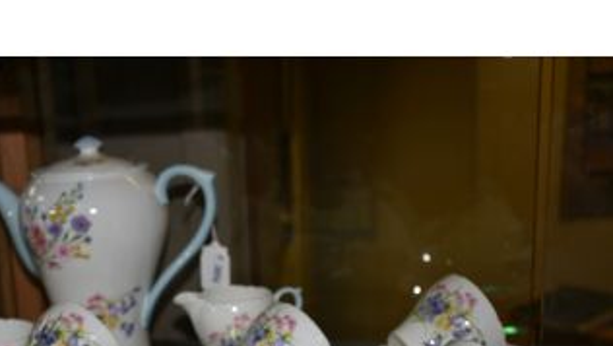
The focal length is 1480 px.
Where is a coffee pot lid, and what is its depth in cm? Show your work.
Position in the image: (88, 162)
Edges: (33, 173), (142, 164)
Span in pixels = √((142 - 33)² + (173 - 164)²) = 109 px
Actual span ≈ 8.1 cm
Distance = focal length · actual span / span in pixels = 1480 · 8.1 / 109 = 110.0 cm
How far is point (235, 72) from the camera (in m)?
1.174
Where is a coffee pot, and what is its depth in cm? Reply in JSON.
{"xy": [101, 236], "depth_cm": 108.8}
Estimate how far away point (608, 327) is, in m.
1.126
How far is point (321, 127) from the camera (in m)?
1.179
